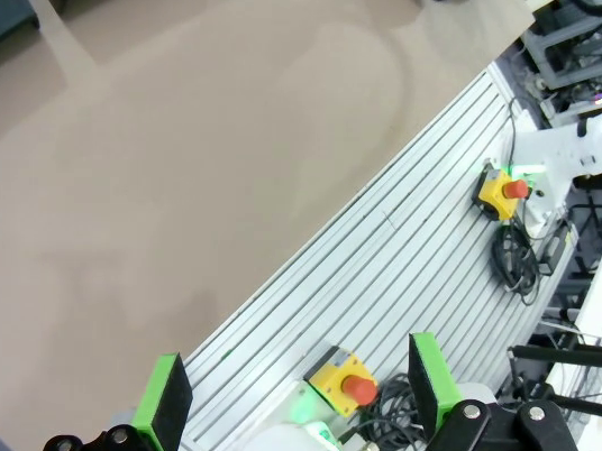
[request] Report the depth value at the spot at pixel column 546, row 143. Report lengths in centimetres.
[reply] Approx. 76.2 centimeters
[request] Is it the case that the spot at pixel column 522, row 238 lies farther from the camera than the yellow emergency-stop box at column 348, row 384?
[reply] Yes
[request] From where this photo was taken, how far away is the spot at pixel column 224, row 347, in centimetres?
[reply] Approx. 54.9 centimeters
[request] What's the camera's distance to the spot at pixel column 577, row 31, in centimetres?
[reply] Approx. 183.9 centimeters
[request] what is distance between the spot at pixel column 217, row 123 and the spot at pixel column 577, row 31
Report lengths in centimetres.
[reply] Approx. 247.5 centimeters
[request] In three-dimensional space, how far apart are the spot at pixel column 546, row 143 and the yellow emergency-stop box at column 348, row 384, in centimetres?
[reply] Approx. 65.0 centimeters
